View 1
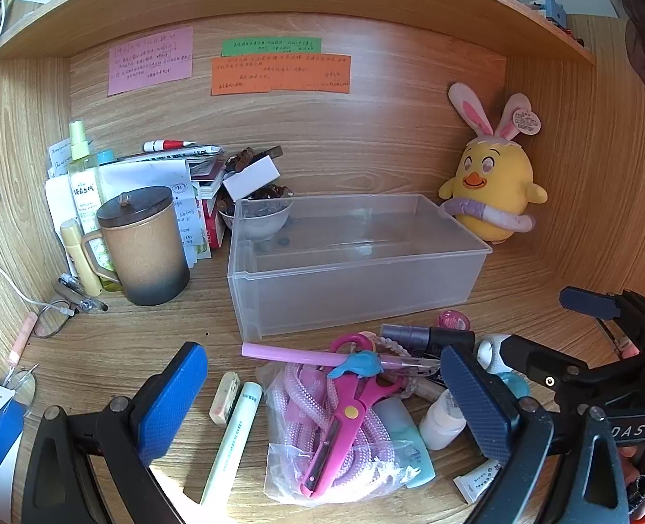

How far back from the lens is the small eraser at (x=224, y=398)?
approx. 17.2 cm
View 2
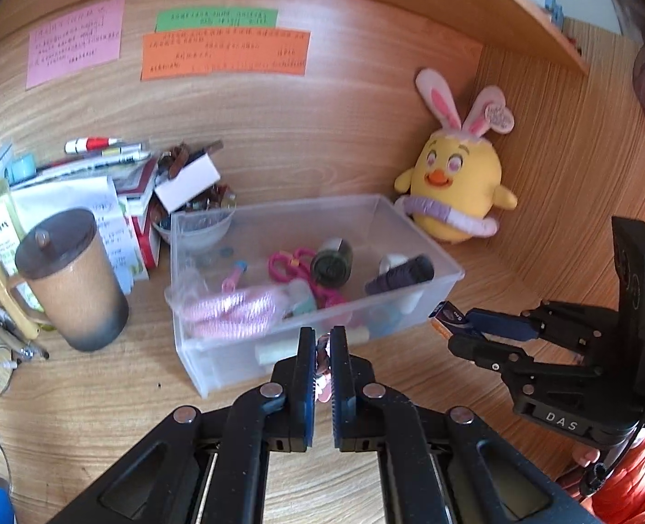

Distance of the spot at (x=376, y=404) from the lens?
approx. 6.9 cm
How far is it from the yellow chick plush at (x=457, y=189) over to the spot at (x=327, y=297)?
approx. 23.9 cm
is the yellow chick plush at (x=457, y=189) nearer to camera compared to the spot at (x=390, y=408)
no
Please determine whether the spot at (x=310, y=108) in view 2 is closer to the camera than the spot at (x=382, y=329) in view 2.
no
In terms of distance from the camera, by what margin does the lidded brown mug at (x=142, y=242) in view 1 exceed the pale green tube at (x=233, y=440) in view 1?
approx. 8.1 cm
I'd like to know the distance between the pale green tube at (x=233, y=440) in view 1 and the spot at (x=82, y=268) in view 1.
approx. 27.3 cm
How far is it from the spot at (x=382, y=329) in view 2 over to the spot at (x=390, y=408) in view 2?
approx. 19.6 cm
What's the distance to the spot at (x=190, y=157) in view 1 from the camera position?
approx. 28.5 cm
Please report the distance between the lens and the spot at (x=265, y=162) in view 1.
approx. 34.9 cm
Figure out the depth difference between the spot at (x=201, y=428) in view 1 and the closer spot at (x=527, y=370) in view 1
approx. 6.3 cm
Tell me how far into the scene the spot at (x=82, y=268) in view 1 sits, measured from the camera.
approx. 24.8 cm
